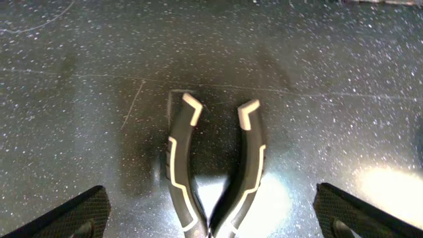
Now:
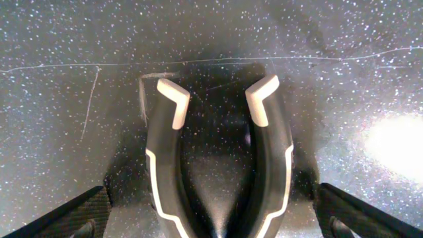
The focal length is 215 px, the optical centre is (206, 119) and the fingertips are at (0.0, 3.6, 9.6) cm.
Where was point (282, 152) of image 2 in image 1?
[258, 148]
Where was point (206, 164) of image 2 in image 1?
[206, 155]
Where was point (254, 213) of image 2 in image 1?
[236, 190]
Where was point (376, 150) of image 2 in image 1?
[321, 158]
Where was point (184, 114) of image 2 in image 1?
[198, 117]
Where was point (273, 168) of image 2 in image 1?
[251, 158]
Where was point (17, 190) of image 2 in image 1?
[67, 160]
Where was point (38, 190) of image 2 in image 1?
[82, 162]
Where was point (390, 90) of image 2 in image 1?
[330, 119]
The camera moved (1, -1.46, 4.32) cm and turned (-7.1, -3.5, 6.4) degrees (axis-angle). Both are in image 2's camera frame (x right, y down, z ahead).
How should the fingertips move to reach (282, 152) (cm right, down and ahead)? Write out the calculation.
Same point in image 1: (258, 148)
Lens distortion: small
Corrected for the turn = (258, 148) rotated by (7.1, 3.5, -6.4) degrees = (273, 115)
Shift in y = 115 - 152 = -37 px
Pixels from centre = 115 - 119 = -4 px
Depth = (focal length · move down - pixels from centre · move ahead) / shift = (215 · (-1.46) - (-4) · 4.32) / (-37) = (-313.9 - (-17.28)) / (-37) = -296.62 / (-37) = 8.0 cm
Right of the camera = (x - centre x) · depth / focal length = (282 - 206) · 8.0 / 215 = 2.8 cm
Down from the camera = (y - centre y) · depth / focal length = (152 - 119) · 8.0 / 215 = 1.2 cm
From the fingertips = (right, down, depth) - fingertips = (2.8, 1.2, 8.0) - (0.0, 3.6, 9.6) = (2.8, -2.4, -1.6) cm
Is that point where the fingertips would close? no
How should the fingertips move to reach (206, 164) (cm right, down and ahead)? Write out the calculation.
Same point in image 1: (206, 155)
Lens distortion: small
Corrected for the turn = (206, 155) rotated by (7.1, 3.5, -6.4) degrees = (222, 127)
Shift in y = 127 - 164 = -37 px
Pixels from centre = 127 - 119 = 8 px
Depth = (focal length · move down - pixels from centre · move ahead) / shift = (215 · (-1.46) - 8 · 4.32) / (-37) = (-313.9 - 34.56) / (-37) = -348.46 / (-37) = 9.4 cm
Right of the camera = (x - centre x) · depth / focal length = (206 - 206) · 9.4 / 215 = 0.0 cm
Down from the camera = (y - centre y) · depth / focal length = (164 - 119) · 9.4 / 215 = 2.0 cm
From the fingertips = (right, down, depth) - fingertips = (0.0, 2.0, 9.4) - (0.0, 3.6, 9.6) = (0.0, -1.6, -0.2) cm
Is that point where the fingertips would close? maybe
